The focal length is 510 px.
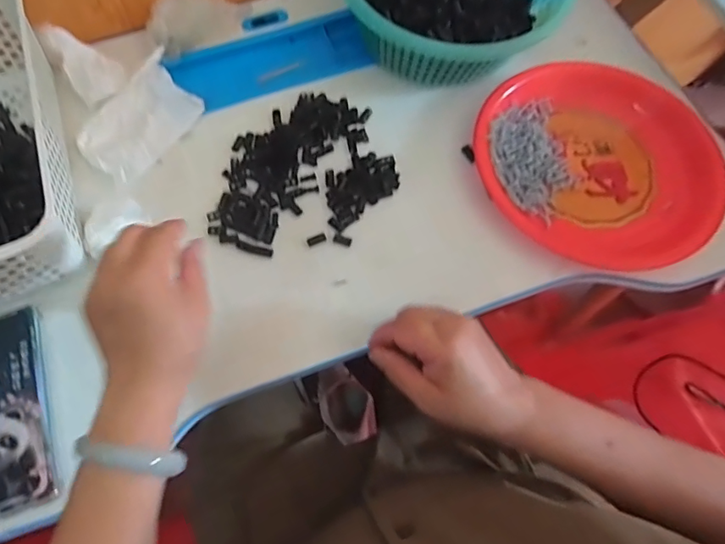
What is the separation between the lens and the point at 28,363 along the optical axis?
41.8 cm

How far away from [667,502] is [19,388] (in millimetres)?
491

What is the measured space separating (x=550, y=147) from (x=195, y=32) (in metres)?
0.409

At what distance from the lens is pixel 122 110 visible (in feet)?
1.691

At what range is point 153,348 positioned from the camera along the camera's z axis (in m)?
0.317

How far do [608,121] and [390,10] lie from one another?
266mm

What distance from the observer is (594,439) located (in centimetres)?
40.9

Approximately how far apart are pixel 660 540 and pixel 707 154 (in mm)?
419

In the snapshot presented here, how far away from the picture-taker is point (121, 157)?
48.7 cm

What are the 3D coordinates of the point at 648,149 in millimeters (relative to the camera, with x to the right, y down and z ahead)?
(297, -134, 579)

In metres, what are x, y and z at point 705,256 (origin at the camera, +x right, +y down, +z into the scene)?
(0.370, -0.023, 0.623)

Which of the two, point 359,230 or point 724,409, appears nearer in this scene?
point 359,230

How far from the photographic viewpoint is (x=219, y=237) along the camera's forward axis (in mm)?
481

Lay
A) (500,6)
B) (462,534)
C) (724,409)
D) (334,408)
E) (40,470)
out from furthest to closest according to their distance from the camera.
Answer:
(334,408) → (724,409) → (500,6) → (40,470) → (462,534)

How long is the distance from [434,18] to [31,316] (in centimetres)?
48.7

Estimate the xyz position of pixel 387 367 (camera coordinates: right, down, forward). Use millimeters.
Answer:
(16, 73, 419)

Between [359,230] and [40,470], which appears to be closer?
[40,470]

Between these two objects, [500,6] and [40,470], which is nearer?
[40,470]

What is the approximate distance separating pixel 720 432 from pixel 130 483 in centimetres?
68.7

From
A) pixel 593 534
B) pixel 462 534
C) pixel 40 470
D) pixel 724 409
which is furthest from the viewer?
pixel 724 409

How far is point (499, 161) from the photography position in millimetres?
531

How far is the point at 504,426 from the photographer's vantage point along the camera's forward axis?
0.390 metres

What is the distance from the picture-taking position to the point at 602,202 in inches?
21.58
